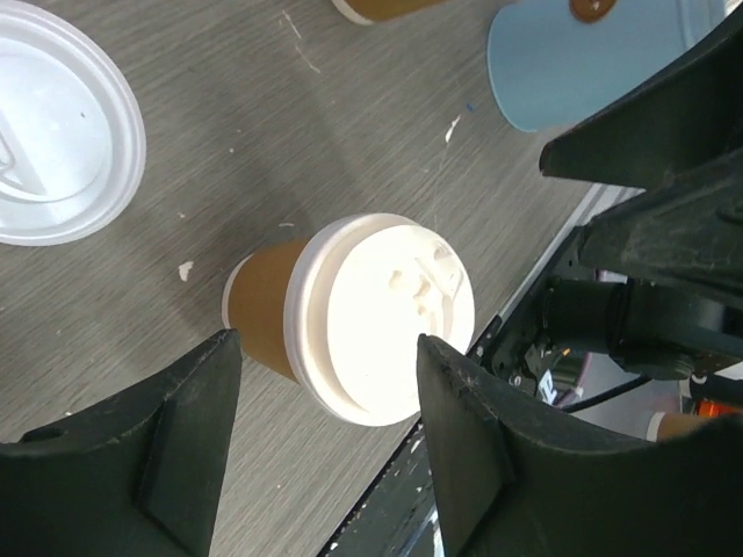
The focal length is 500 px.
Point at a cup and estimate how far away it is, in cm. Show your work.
Location: (333, 298)
Opposite edges: (298, 383), (412, 222)
Size in the image = √((412 - 298)² + (383 - 222)²) = 197 px
True size ≈ 7.7 cm
Depth = focal length × true size / size in the image = 500 × 7.7 / 197 = 19.5 cm
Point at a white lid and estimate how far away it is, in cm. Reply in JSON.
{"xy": [5, 124], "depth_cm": 19.5}
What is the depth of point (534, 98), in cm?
39.3
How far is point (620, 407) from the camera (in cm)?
57.8
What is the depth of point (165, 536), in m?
0.084
